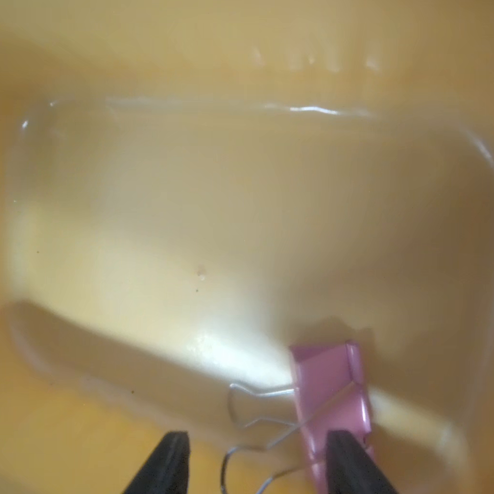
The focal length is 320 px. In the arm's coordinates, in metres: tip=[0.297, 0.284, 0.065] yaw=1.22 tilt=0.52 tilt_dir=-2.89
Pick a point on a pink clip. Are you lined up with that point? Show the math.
Pink clip: at (326, 367)
Spot straight below the gripper: (275, 390)
Offset right in the image ~ 0.021 m
Offset up in the image ~ 0.014 m
Image right, in the arm's axes = (cos(yaw), sin(yaw)) = (cos(1.22), sin(1.22)) = (0.344, 0.939)
Image up, in the arm's axes = (-sin(yaw), cos(yaw)) = (-0.939, 0.344)
Move = offset right * image right + offset up * image up = 0.021 * (0.344, 0.939) + 0.014 * (-0.939, 0.344) = (-0.006, 0.025) m
Goal = tip + move = (0.297, 0.284) + (-0.006, 0.025) = (0.291, 0.309) m
Length of the move = sqrt((-0.006)**2 + 0.025**2) = 0.026 m
Lined up (within 0.02 m)? 0.026 >= 0.02, so no
